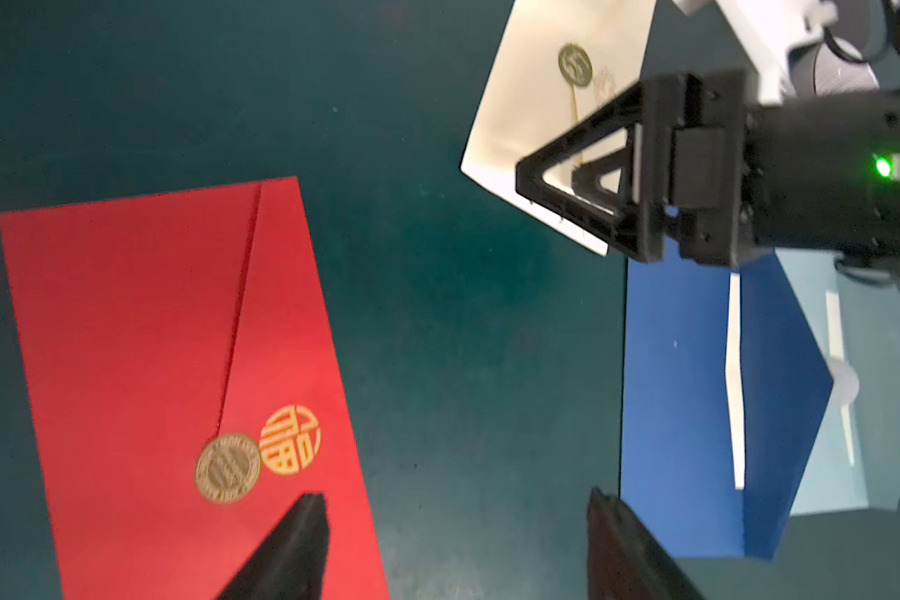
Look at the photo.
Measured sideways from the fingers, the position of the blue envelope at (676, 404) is 5.5 inches to the right.
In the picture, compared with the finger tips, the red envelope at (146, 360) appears higher.
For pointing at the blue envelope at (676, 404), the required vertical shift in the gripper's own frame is down.
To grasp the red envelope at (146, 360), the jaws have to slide left.
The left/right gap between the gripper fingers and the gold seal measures 3.8 inches to the left.
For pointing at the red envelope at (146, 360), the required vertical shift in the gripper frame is down.
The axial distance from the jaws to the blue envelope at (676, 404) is 6.7 inches.
